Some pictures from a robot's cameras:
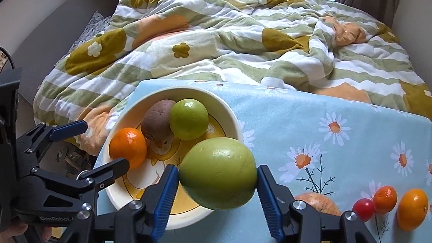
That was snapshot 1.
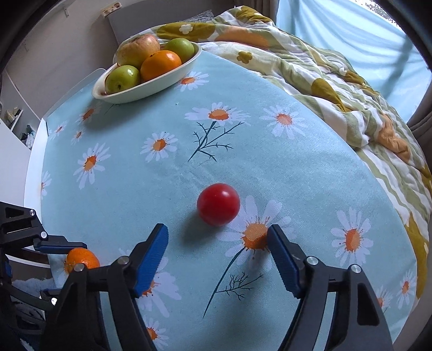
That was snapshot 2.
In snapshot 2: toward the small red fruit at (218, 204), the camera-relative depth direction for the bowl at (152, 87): closer
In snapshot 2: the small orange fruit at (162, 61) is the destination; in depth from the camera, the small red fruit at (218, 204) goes farther
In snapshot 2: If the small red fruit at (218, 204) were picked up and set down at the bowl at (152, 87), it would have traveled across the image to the left.
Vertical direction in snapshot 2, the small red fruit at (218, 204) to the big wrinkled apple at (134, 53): up.
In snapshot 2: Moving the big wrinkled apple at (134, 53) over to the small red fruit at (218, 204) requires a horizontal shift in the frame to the right.
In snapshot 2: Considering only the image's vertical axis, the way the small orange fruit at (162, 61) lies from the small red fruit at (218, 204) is up.
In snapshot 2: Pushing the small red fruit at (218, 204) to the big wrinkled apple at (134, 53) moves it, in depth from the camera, farther
